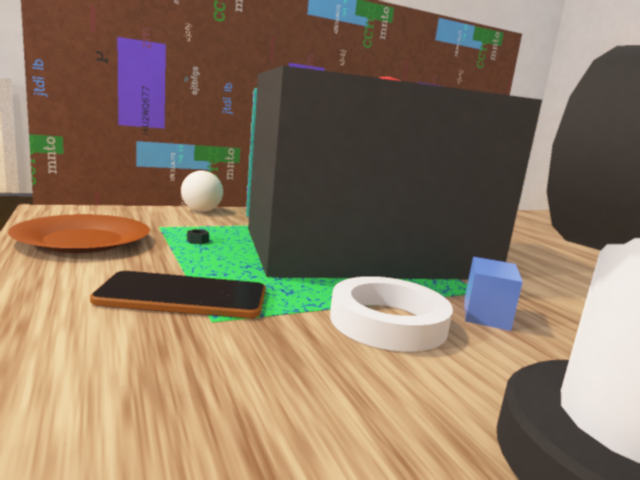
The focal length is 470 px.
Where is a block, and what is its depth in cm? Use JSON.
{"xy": [492, 293], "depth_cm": 44.3}
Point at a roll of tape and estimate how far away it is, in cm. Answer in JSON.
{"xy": [387, 325], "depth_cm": 37.7}
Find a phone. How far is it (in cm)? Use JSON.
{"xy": [181, 294], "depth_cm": 42.5}
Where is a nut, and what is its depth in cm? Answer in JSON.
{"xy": [198, 236], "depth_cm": 59.6}
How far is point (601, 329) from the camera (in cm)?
24.0
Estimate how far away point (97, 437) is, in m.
0.255
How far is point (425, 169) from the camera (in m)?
0.521
